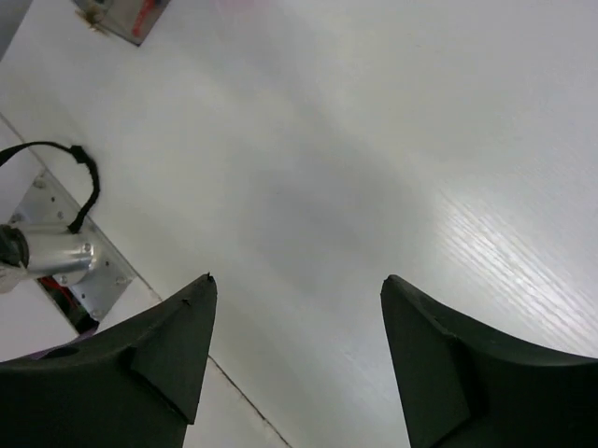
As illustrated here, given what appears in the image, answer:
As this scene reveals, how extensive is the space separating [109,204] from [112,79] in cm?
15.6

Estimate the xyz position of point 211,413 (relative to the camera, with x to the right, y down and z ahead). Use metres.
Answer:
(-0.110, 0.215, 0.425)

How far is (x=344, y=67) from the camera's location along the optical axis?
36.7 centimetres

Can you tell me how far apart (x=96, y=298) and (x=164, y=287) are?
0.10m

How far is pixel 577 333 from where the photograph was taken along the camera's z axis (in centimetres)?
31.6

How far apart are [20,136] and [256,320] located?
16.62 inches

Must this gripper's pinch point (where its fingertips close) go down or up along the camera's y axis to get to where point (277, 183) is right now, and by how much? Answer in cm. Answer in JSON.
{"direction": "up", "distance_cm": 7.0}

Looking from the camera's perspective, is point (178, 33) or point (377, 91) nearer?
point (377, 91)

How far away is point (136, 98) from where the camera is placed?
443 millimetres

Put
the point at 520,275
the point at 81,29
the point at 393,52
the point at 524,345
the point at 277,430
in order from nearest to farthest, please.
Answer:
the point at 524,345, the point at 520,275, the point at 393,52, the point at 277,430, the point at 81,29

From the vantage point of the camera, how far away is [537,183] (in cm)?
32.0

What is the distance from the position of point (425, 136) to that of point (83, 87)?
42.7cm

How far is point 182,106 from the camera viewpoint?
425mm

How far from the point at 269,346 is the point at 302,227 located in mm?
137

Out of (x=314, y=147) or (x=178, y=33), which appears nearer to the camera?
(x=314, y=147)

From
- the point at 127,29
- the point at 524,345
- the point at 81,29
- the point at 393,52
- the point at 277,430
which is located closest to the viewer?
the point at 524,345

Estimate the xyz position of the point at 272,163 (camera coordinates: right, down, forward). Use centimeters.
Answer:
(-3.6, -6.9, 39.4)

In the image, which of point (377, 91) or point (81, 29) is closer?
point (377, 91)

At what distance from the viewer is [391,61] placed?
1.158 feet

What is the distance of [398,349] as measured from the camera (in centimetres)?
12.5

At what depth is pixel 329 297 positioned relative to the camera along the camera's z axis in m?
0.38

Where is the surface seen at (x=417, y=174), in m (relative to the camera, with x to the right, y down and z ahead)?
(0.106, -0.052, 0.350)

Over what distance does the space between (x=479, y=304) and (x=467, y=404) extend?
29.6 cm

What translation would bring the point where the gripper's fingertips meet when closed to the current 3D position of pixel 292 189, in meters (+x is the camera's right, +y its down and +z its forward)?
(-0.011, -0.063, 0.239)

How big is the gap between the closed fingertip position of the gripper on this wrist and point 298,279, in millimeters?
244

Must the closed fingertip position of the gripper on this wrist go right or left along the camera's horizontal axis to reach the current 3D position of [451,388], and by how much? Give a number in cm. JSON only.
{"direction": "right", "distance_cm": 3.5}

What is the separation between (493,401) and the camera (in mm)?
64
